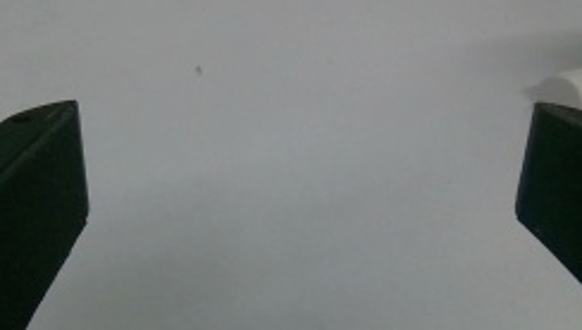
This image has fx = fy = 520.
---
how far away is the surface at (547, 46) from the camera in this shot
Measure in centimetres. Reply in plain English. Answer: By my estimate, the surface at (547, 46) is 29.8 cm from the camera.
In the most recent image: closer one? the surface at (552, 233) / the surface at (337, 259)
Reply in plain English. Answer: Of the surface at (337, 259) and the surface at (552, 233), the one nearer the lens is the surface at (552, 233).
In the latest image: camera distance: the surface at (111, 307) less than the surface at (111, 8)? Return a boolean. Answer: true
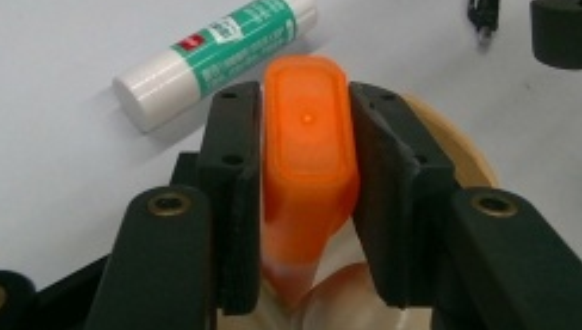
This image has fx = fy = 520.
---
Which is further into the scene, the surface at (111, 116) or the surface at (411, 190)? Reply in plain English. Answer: As for the surface at (111, 116) and the surface at (411, 190), the farther away is the surface at (111, 116).
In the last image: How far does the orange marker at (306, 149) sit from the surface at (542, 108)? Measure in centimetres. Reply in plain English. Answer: distance from the surface at (542, 108) to the orange marker at (306, 149) is roughly 21.4 cm
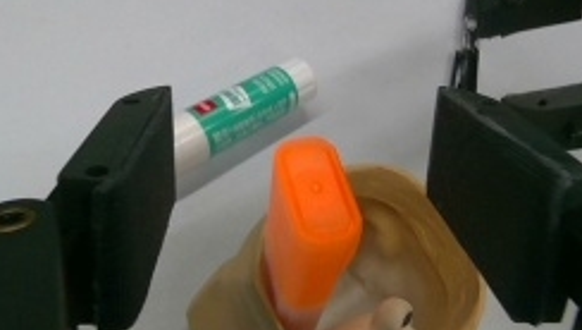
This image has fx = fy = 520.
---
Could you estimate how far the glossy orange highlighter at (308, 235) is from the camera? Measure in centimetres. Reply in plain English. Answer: Along the camera's viewing axis, the glossy orange highlighter at (308, 235) is 10.1 cm out.
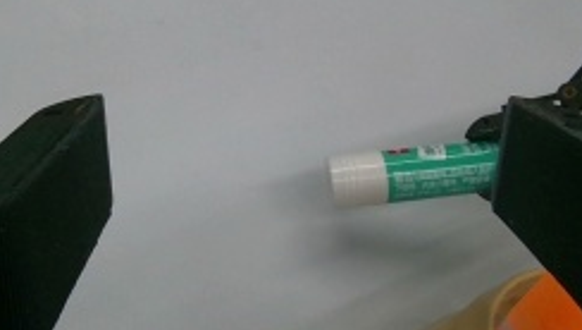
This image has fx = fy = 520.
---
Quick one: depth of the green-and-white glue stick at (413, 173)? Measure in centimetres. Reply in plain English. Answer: Looking through the camera, the green-and-white glue stick at (413, 173) is about 24.1 cm away.
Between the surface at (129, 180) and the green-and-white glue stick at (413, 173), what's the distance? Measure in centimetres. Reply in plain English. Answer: Between the surface at (129, 180) and the green-and-white glue stick at (413, 173), the distance is 13.7 cm.
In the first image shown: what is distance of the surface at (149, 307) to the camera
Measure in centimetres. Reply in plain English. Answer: The picture puts the surface at (149, 307) at a depth of 17.2 cm.
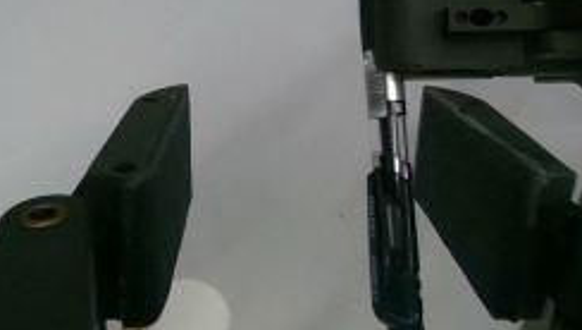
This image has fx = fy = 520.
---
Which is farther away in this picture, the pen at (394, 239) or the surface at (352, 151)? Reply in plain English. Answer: Checking the pen at (394, 239) against the surface at (352, 151), the farther from the camera turns out to be the surface at (352, 151).
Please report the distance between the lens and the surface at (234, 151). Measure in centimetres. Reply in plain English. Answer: The estimated depth of the surface at (234, 151) from the camera is 32.0 cm.
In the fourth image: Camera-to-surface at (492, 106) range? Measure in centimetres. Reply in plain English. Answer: The estimated depth of the surface at (492, 106) from the camera is 37.9 cm.
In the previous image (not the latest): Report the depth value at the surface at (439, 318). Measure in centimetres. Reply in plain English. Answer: Along the camera's viewing axis, the surface at (439, 318) is 26.5 cm out.
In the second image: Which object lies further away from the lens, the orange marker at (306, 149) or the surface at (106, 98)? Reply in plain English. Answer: Ranking the orange marker at (306, 149) and the surface at (106, 98) by depth, the farther comes out as the surface at (106, 98).
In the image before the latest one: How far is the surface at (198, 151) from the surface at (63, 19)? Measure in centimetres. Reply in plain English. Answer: The distance separating the surface at (198, 151) and the surface at (63, 19) is roughly 12.3 cm.
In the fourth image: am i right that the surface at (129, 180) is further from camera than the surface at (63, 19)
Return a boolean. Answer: false
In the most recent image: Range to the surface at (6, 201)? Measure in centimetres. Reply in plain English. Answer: Relative to the camera, the surface at (6, 201) sits at a depth of 26.2 cm.
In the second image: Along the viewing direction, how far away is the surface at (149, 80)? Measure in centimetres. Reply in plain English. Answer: The distance between the camera and the surface at (149, 80) comes out to 19.6 cm.
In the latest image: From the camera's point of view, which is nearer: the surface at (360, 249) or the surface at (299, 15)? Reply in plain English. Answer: Checking the surface at (360, 249) against the surface at (299, 15), the one with less depth is the surface at (360, 249).
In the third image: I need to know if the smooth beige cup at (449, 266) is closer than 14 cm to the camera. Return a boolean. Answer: false
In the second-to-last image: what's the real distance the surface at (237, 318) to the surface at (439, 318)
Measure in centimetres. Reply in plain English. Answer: From the surface at (237, 318) to the surface at (439, 318) it is 10.3 cm.
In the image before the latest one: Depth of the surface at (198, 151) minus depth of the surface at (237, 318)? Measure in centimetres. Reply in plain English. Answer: The depth of the surface at (198, 151) exceeds that of the surface at (237, 318) by 4.4 cm.
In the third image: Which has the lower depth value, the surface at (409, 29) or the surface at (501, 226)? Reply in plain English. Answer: Between the surface at (501, 226) and the surface at (409, 29), the nearer to the camera turns out to be the surface at (501, 226).
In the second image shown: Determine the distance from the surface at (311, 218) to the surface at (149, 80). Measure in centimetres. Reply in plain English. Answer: The actual distance between the surface at (311, 218) and the surface at (149, 80) is close to 12.4 cm.
